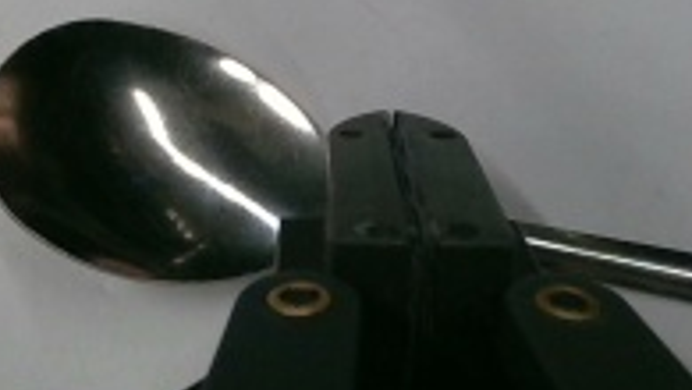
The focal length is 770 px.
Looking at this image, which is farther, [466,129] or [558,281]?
[466,129]

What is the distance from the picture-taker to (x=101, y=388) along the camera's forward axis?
0.107 metres

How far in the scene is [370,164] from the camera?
0.286 ft

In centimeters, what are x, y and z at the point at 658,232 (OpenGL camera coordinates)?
(4.4, -0.5, -11.1)

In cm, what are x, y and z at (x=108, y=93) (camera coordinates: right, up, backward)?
(-3.1, 1.3, -9.9)

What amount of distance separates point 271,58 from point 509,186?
42 mm

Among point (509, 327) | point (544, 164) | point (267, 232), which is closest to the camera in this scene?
point (509, 327)

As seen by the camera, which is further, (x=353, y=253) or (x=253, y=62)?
(x=253, y=62)

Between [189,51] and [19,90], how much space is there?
2.4cm

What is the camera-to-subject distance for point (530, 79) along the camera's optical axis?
119mm

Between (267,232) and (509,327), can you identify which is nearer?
(509,327)

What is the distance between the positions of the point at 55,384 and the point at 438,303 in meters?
0.061

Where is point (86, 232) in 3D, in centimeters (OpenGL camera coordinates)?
(-3.3, -0.5, -9.7)

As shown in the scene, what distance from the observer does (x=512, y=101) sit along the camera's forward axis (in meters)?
0.118

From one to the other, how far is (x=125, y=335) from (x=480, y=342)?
0.056 metres

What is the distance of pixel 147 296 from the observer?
0.106 m

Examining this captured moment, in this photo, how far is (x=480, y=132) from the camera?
0.383 ft

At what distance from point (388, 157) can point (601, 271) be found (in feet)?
0.134

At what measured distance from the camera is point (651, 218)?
0.368 ft

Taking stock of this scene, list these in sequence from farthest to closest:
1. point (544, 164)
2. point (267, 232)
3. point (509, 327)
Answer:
point (544, 164), point (267, 232), point (509, 327)

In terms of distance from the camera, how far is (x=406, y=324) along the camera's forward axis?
0.243 feet

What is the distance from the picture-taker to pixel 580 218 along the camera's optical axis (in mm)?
112
